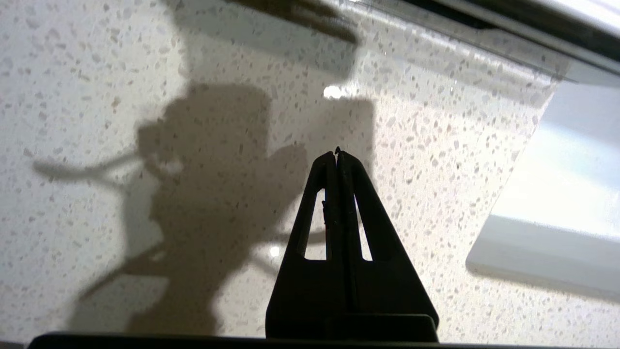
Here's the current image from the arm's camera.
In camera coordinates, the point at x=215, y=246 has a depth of 207mm.
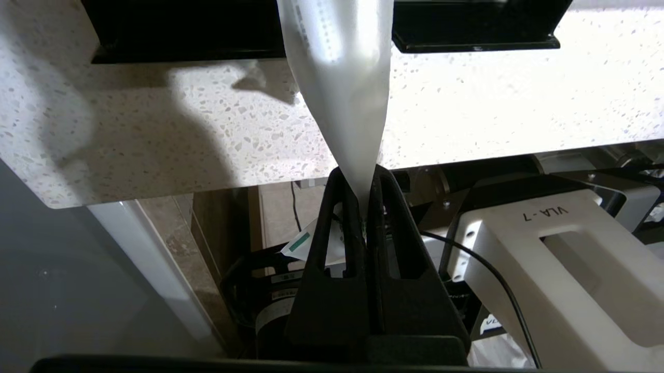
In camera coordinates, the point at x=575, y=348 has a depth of 327mm.
